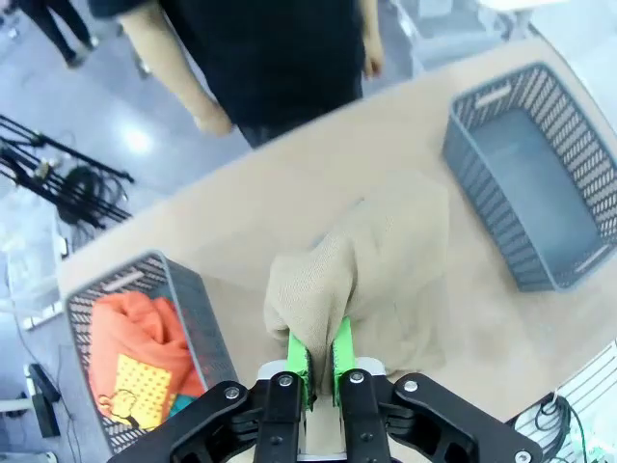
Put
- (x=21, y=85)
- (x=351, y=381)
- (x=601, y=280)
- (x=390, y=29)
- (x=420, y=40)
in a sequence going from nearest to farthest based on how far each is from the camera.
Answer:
(x=351, y=381)
(x=601, y=280)
(x=420, y=40)
(x=390, y=29)
(x=21, y=85)

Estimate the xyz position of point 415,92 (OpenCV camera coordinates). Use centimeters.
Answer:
(19.3, -24.9, 57.4)

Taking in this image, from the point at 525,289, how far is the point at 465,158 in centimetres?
21.9

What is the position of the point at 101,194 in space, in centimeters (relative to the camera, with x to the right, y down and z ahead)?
(-112.9, -20.5, 169.7)

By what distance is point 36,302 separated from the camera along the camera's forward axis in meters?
1.63

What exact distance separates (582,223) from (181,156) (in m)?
1.65

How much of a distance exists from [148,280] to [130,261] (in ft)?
0.28

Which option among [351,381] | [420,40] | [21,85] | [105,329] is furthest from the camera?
[21,85]

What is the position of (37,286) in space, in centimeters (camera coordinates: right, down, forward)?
(-150.5, 30.8, 152.6)

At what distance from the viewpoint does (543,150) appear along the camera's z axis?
50.8 centimetres

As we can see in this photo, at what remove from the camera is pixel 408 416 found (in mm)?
94

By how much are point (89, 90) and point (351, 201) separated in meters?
2.28

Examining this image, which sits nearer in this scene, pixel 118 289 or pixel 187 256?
pixel 118 289

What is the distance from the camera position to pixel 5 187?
6.427 feet

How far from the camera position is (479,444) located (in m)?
0.07

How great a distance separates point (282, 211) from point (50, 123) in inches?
94.18

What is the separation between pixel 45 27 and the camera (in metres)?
1.66

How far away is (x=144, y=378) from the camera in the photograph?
1.324ft

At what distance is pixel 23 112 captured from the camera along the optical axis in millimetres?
2085

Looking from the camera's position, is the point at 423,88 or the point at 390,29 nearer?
the point at 423,88

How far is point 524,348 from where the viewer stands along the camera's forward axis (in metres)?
0.45

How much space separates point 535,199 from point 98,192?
196.0cm

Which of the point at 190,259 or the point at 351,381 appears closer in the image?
the point at 351,381
